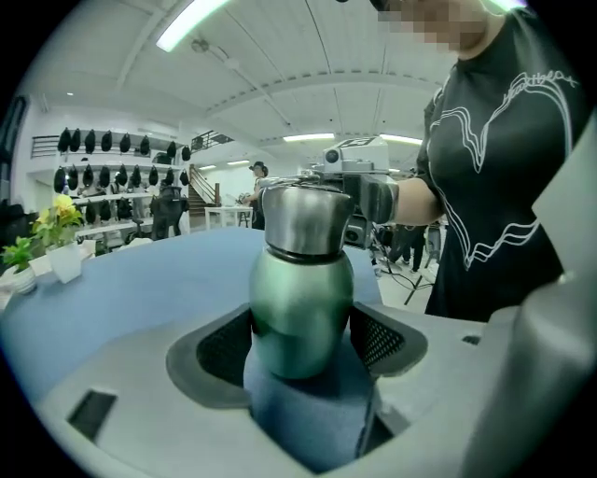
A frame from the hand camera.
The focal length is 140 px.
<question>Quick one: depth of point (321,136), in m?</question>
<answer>Estimated at 2.713 metres.</answer>
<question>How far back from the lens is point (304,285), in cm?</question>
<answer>Its depth is about 7.2 centimetres.</answer>
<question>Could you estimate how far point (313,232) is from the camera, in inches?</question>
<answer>Close to 2.9 inches.</answer>
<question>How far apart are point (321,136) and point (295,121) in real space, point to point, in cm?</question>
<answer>That's roughly 76.4 centimetres.</answer>
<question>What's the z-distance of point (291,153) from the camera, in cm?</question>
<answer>About 454.0 centimetres.</answer>
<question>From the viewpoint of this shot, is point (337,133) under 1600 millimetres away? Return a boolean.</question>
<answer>False</answer>
